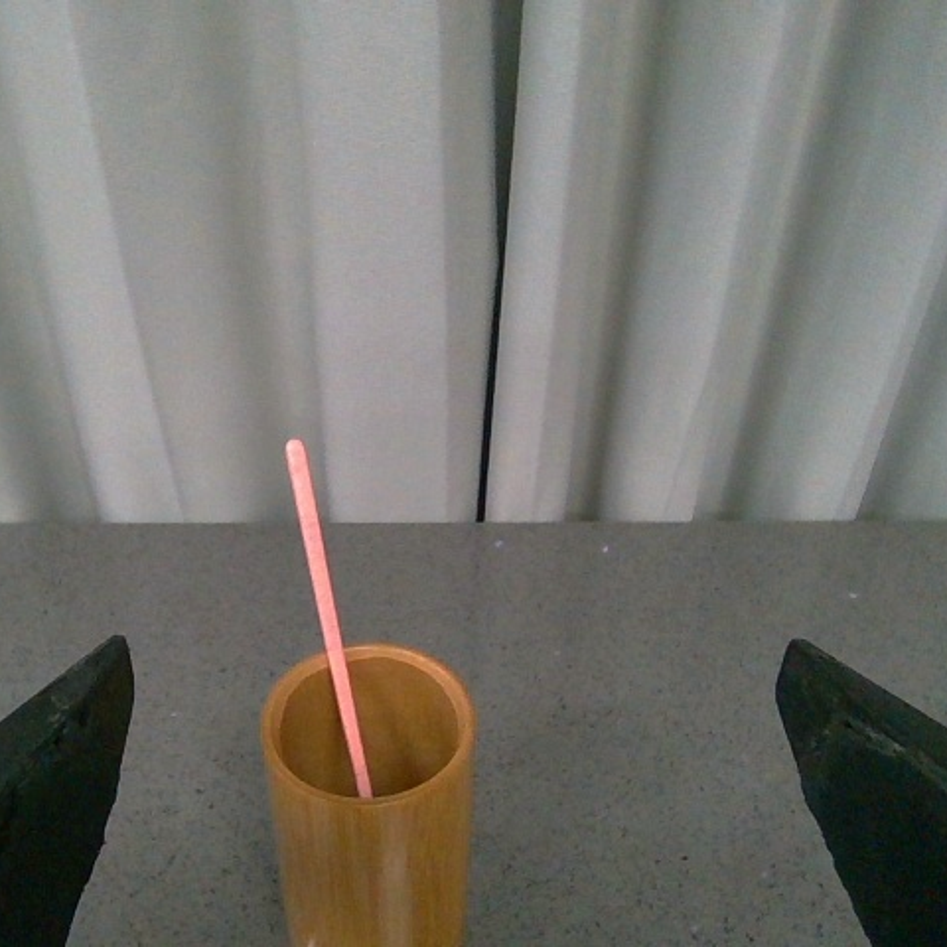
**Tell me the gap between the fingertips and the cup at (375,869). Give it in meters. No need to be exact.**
Distance is 0.21 m.

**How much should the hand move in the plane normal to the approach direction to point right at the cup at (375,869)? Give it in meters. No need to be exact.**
You'd move 0.01 m left and 0.18 m down.

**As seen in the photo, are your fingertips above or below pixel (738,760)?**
The fingertips appear above pixel (738,760) in the photo.

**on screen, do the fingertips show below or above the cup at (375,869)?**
The fingertips appear above the cup at (375,869) in the picture.

